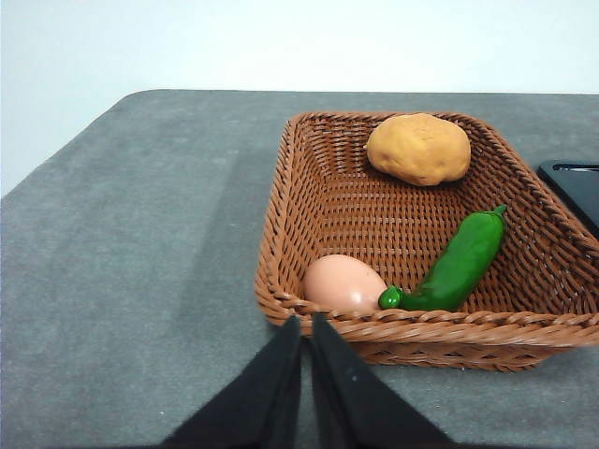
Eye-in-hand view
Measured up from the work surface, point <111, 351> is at 0 centimetres.
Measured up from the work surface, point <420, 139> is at 6 centimetres.
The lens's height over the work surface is 21 centimetres.
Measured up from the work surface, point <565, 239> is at 6 centimetres.
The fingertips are 11 centimetres off the work surface.
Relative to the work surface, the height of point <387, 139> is 6 centimetres.
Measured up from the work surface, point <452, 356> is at 2 centimetres.
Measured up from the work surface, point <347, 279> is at 5 centimetres.
